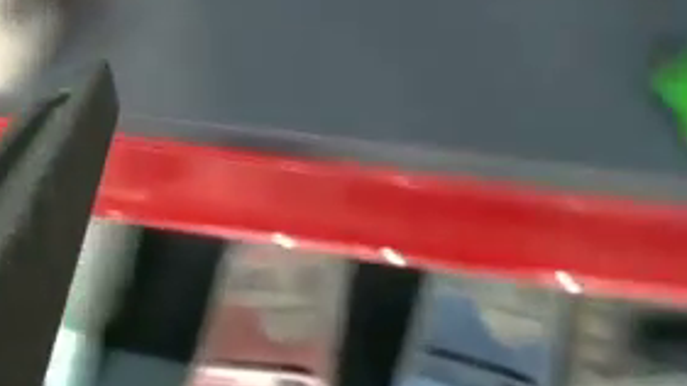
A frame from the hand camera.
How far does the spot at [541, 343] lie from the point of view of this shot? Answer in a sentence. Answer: The depth of the spot at [541, 343] is 69.4 centimetres.
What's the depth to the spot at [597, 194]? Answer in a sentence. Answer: The spot at [597, 194] sits 31.0 centimetres from the camera.
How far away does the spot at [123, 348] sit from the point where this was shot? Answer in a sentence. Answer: The photo places the spot at [123, 348] at a depth of 76.3 centimetres.
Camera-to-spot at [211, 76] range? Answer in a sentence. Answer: Looking through the camera, the spot at [211, 76] is about 35.5 centimetres away.
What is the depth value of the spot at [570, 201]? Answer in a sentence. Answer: The distance from the camera to the spot at [570, 201] comes out to 31.3 centimetres.
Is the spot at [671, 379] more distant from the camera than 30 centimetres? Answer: Yes
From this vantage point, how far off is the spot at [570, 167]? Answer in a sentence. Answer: Seen from the camera, the spot at [570, 167] lies at a depth of 31.1 centimetres.
